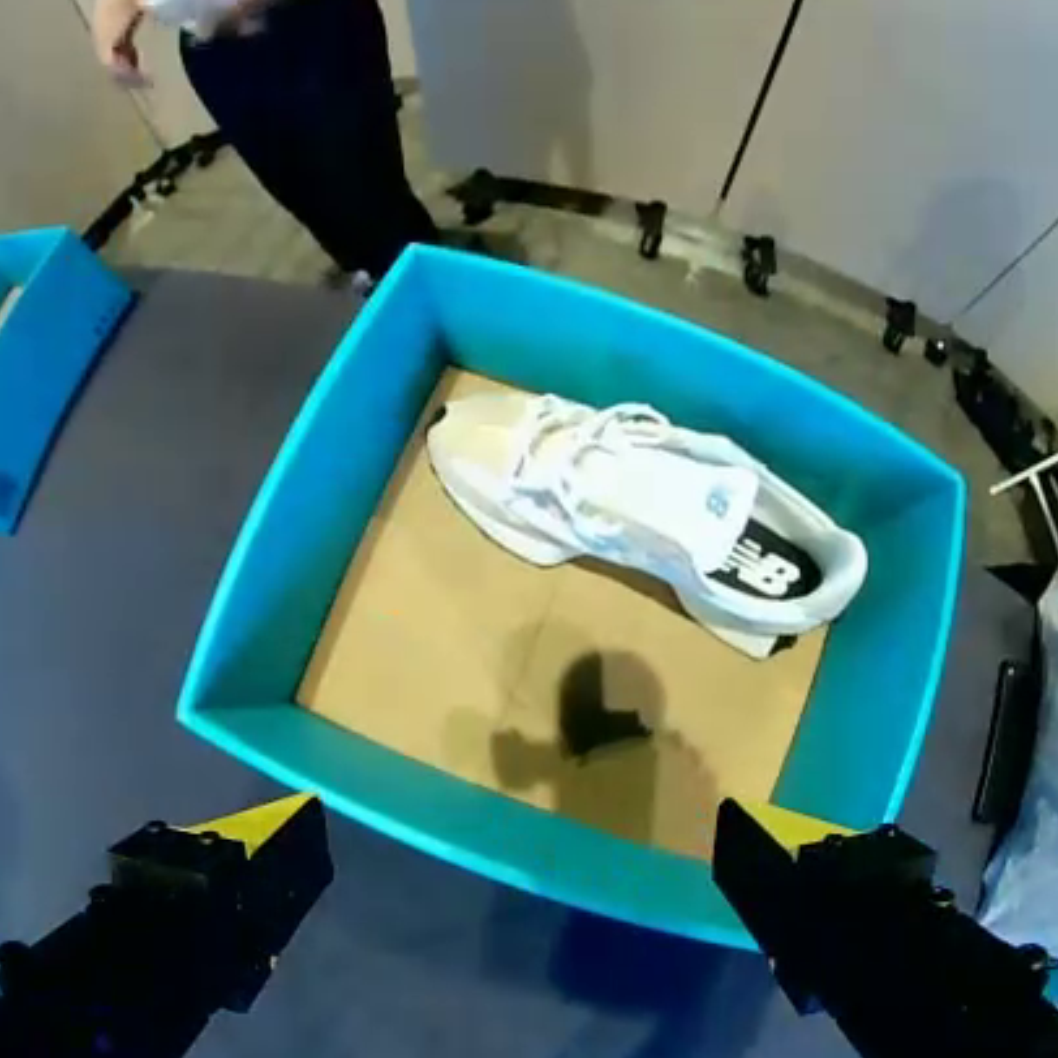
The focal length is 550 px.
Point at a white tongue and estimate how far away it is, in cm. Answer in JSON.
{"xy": [699, 504], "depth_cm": 27.9}
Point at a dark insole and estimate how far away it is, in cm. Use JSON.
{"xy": [767, 569], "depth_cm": 33.7}
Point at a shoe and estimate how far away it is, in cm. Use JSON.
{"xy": [558, 478], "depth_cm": 29.2}
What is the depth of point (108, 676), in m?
0.38
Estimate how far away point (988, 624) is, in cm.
38.8
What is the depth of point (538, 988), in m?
0.35
